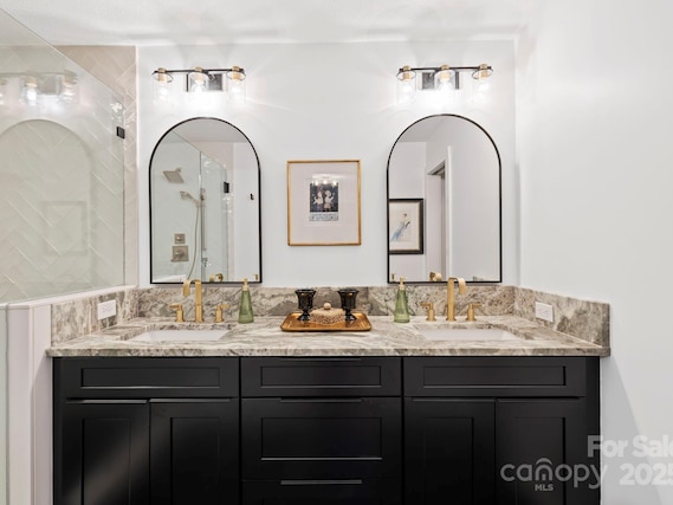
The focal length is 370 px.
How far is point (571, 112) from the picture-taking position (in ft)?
5.40

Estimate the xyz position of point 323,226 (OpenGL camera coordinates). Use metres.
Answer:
(-0.08, 0.15, -2.17)

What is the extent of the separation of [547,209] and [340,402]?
4.46 ft

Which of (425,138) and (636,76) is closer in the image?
(636,76)

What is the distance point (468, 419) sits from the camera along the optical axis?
4.93 ft

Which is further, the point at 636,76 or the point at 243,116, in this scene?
the point at 243,116

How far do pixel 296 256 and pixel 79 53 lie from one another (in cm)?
172

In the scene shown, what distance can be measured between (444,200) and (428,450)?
1.27 m

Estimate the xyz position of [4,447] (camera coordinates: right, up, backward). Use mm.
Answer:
(-1328, -779, -1472)

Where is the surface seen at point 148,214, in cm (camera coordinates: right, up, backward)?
(-111, 22, -218)

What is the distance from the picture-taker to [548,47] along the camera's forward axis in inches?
72.5

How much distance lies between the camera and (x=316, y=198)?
2166 mm

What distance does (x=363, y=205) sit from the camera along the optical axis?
2.18 m

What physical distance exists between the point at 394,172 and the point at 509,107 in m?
0.77

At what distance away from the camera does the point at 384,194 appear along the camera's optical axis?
2.17m

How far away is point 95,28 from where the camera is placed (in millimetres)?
2014

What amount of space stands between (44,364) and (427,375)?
5.15 feet

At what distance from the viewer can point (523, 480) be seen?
1496mm

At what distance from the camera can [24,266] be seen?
1.71 metres

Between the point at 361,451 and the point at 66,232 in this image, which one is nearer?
the point at 361,451

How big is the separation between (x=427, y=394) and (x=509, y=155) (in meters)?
1.46
